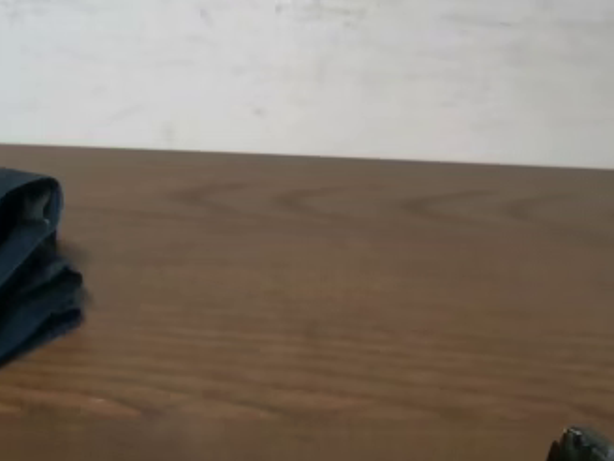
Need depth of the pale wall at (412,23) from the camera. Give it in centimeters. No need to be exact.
57
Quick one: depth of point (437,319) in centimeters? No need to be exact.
41
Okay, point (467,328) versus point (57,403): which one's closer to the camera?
point (57,403)
